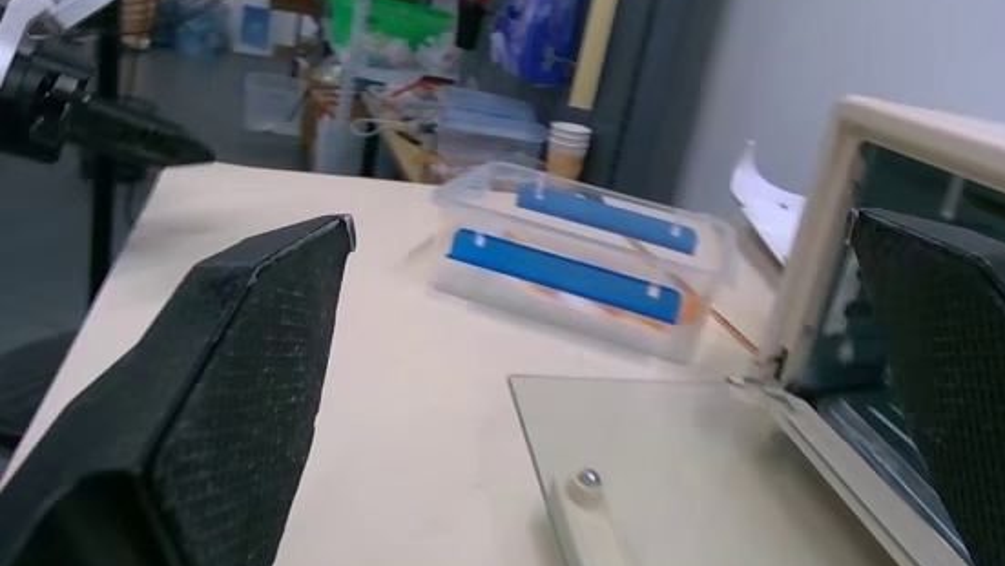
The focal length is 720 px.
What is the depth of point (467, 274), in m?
0.517
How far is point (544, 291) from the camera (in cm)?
49.6
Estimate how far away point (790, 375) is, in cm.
38.1
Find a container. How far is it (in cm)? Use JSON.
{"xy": [553, 251], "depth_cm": 46.8}
